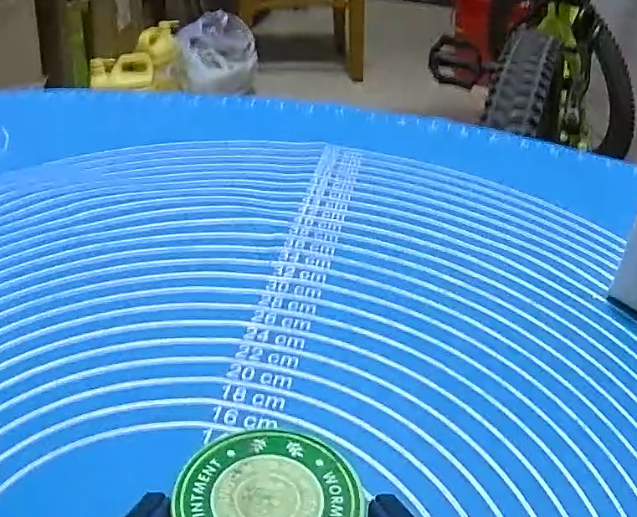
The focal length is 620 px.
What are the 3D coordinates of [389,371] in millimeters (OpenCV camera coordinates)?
(25, 38, 211)

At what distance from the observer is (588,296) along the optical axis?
256mm

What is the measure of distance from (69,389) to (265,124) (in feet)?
0.756

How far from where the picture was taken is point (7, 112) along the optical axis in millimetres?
406

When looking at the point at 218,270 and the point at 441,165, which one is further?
the point at 441,165

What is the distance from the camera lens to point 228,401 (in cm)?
19.6

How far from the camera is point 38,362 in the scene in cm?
20.5

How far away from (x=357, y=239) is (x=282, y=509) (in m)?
0.165

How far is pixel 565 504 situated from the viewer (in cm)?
16.8

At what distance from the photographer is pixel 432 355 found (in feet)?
0.719

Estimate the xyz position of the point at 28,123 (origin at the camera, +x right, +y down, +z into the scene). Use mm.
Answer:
(-192, -98, 385)

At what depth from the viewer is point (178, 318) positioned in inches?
9.01

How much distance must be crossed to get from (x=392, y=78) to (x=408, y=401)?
184.1cm

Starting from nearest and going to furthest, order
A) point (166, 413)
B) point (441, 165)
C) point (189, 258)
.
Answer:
1. point (166, 413)
2. point (189, 258)
3. point (441, 165)

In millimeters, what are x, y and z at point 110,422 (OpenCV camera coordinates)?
(-66, 51, 185)

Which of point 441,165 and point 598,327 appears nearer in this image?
point 598,327

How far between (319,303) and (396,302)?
0.030 meters

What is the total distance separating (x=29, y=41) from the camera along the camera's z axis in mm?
962

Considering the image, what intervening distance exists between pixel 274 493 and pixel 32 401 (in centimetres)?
10.5

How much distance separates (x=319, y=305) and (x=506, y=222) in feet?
0.379

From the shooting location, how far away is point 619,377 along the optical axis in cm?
21.4

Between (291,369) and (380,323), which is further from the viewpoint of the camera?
(380,323)

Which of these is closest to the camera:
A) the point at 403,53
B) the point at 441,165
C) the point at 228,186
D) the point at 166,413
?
the point at 166,413
